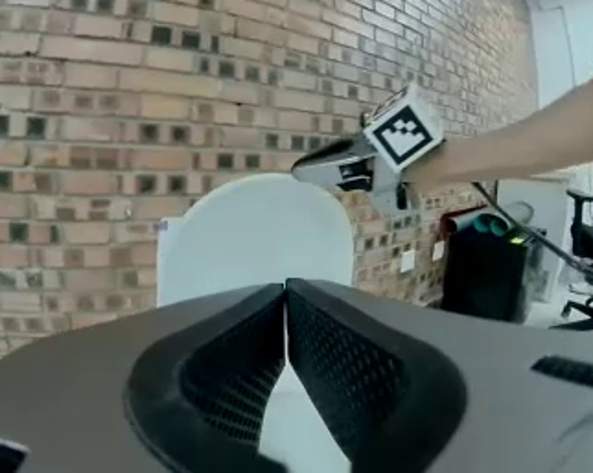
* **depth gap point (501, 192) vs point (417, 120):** 135.9 centimeters.
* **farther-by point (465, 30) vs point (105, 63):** 65.4 centimeters.
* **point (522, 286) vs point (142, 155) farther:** Point (522, 286).
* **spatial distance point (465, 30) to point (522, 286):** 136.2 centimeters.
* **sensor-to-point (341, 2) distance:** 70.6 centimeters.
